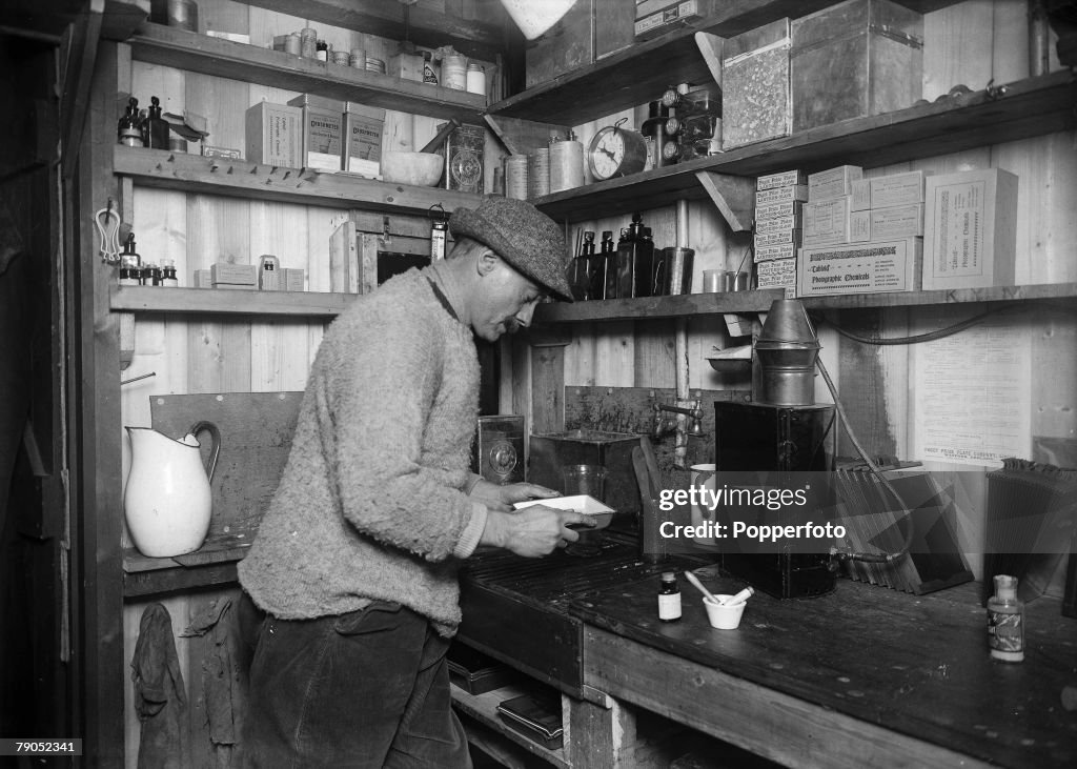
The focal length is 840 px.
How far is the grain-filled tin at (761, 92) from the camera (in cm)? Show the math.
Opposite edges: (758, 27), (760, 142)
Real size ≈ 30.4 cm
Apparent size = sqrt((760 - 758)^2 + (142 - 27)^2) = 115 px
Depth = focal length * real size / apparent size = 840 * 30.4 / 115 = 222.1 cm
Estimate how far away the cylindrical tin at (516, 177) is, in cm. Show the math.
Opposite edges: (517, 154), (516, 199)
Real size ≈ 16.9 cm
Apparent size = sqrt((517 - 516)^2 + (199 - 154)^2) = 45 px
Depth = focal length * real size / apparent size = 840 * 16.9 / 45 = 315.5 cm
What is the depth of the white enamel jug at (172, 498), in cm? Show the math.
Opposite edges: (161, 432), (161, 559)
Real size ≈ 36.3 cm
Apparent size = 559 - 432 = 127 px
Depth = focal length * real size / apparent size = 840 * 36.3 / 127 = 240.1 cm
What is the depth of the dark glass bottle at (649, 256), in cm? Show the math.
Opposite edges: (649, 227), (645, 296)
Real size ≈ 22.5 cm
Apparent size = sqrt((649 - 645)^2 + (296 - 227)^2) = 69 px
Depth = focal length * real size / apparent size = 840 * 22.5 / 69 = 273.9 cm
